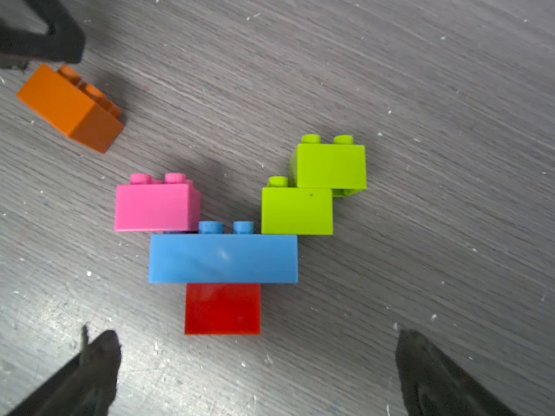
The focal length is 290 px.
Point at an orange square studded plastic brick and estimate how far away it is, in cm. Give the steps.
Position in the image: (69, 109)
Endpoints: (56, 129), (91, 84)
Apparent size = √((91 - 56)² + (129 - 84)²) = 57 px
Physical size ≈ 2.6 cm
Depth = focal length · physical size / apparent size = 290 · 2.6 / 57 = 13.2 cm
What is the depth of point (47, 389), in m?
0.07
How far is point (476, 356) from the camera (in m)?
0.14
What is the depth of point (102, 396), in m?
0.09
